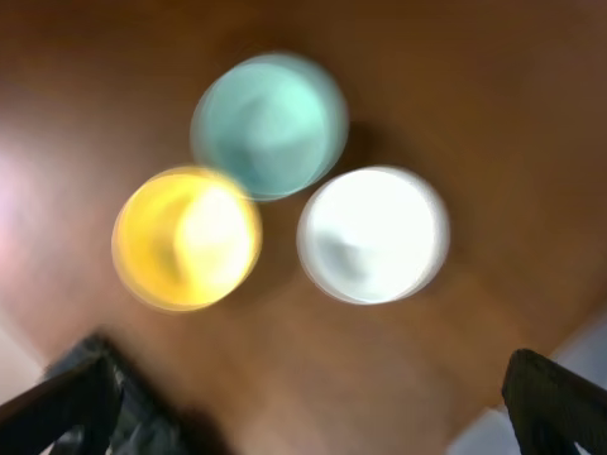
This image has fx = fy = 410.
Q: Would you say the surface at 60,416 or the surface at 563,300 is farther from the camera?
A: surface at 563,300
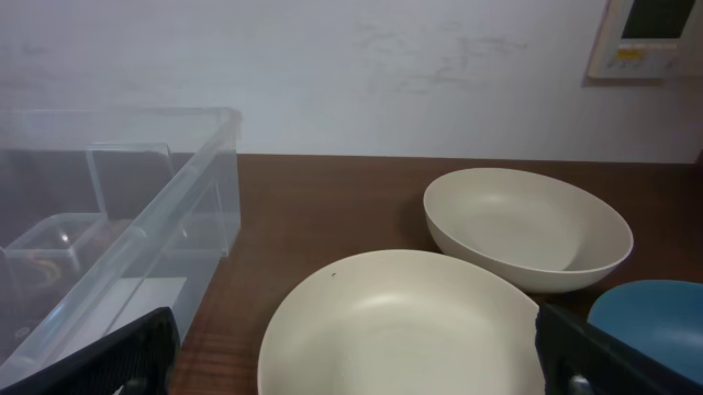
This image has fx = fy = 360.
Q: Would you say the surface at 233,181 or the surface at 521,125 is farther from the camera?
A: surface at 521,125
